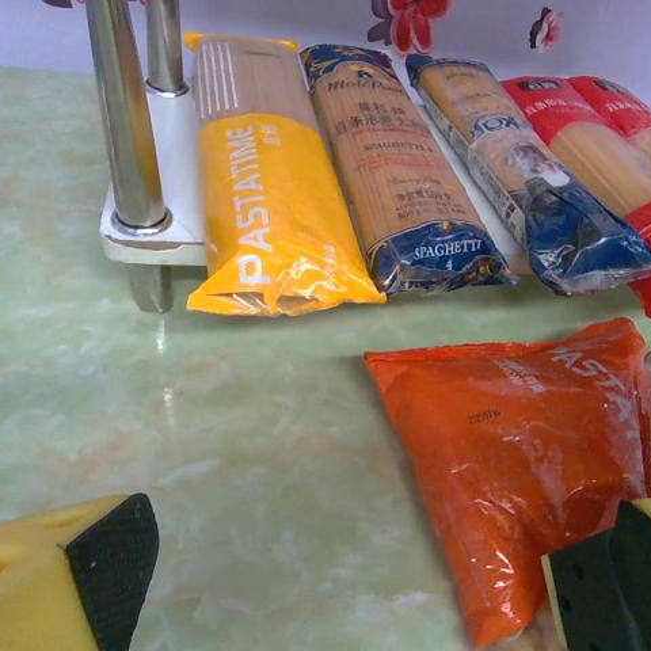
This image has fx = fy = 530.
The axial distance from the jaws to the orange bag @ (529, 440) is 0.142 m.
The gap between the jaw tips and the yellow pack @ (285, 257) is about 0.171 m.
